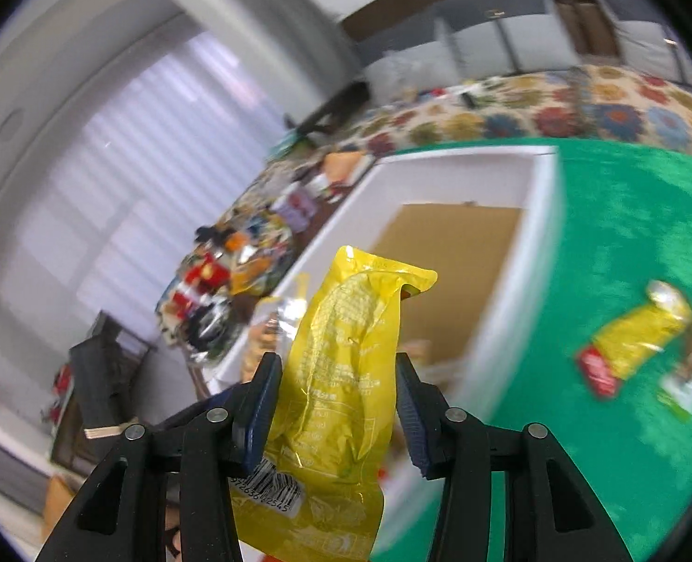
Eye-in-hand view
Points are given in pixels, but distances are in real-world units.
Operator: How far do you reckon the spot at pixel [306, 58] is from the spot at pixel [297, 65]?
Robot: Close to 8 centimetres.
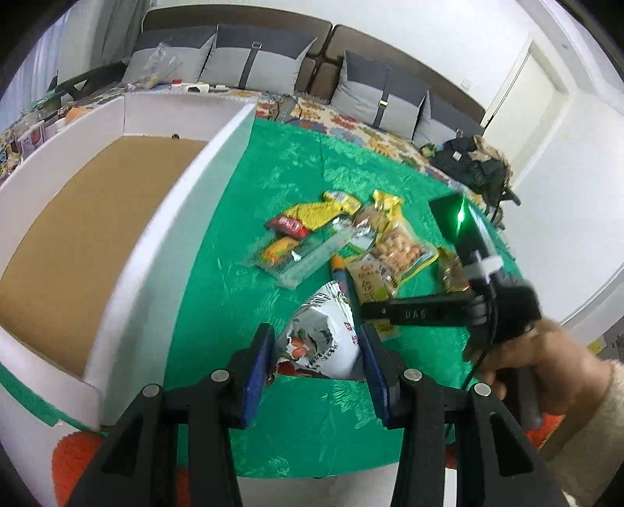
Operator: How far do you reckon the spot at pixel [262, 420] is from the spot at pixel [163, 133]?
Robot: Close to 52 centimetres.
